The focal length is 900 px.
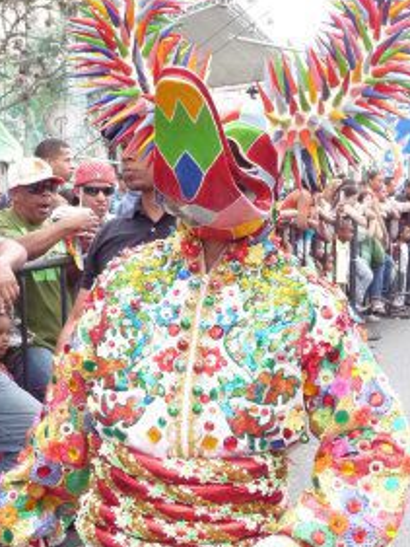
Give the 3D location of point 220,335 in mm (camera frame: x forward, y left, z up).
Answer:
(1742, -30, -121)

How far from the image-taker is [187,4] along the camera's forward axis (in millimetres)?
2007

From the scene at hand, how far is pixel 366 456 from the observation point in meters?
1.67

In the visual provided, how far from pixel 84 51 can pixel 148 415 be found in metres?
0.78

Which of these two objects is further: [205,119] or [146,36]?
[146,36]

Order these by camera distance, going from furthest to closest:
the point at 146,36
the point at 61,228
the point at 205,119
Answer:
the point at 61,228 > the point at 146,36 > the point at 205,119

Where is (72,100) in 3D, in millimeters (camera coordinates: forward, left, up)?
(19839, 2767, 3617)

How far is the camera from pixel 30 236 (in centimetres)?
439

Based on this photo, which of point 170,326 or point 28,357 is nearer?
point 170,326

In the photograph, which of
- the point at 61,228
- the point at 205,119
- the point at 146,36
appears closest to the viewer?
the point at 205,119

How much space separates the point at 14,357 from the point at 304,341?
9.49 feet

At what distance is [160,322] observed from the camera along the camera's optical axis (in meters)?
1.79

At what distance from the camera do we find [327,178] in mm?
1919

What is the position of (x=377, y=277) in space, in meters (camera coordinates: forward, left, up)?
(12.24, -2.37, -0.05)

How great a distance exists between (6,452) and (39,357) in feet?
2.13

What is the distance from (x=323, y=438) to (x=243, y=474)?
0.17 metres

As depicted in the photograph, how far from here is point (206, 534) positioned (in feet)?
5.59

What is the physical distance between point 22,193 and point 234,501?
10.9 ft

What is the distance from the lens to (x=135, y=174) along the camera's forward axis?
367 cm

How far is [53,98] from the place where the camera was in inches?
857

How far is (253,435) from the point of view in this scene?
1698mm

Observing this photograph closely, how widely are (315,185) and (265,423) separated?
536mm
